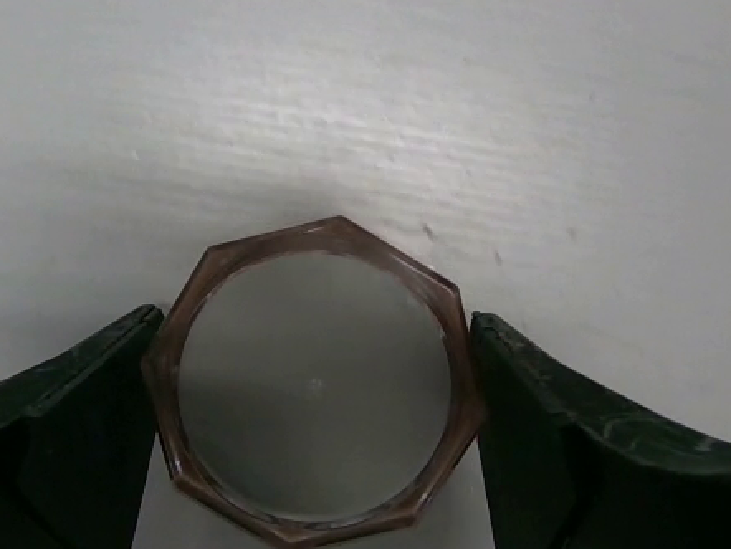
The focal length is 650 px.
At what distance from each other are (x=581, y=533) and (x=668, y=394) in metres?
0.100

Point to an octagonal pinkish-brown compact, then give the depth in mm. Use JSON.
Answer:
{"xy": [313, 396], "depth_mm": 127}

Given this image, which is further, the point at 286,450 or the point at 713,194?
the point at 713,194

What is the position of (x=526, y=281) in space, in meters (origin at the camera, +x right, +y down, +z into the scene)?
(0.039, 0.002, 0.161)

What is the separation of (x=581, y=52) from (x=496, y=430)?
0.093 m

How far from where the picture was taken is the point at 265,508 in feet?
0.404

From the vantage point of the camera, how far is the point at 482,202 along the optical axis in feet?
0.517

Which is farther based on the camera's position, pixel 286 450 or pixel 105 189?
pixel 105 189

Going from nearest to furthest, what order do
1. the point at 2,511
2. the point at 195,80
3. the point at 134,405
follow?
the point at 2,511
the point at 134,405
the point at 195,80

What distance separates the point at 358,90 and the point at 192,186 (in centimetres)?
4.5

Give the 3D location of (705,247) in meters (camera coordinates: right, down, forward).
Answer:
(0.085, -0.007, 0.165)

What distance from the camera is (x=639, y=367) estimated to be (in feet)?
0.545

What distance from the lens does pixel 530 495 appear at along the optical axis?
0.338 ft

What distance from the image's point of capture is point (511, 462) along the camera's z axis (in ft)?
0.371

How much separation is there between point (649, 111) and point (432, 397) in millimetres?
91

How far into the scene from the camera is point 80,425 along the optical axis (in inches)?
3.87

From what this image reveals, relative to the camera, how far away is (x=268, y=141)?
15.1 cm

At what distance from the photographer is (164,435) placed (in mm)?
120
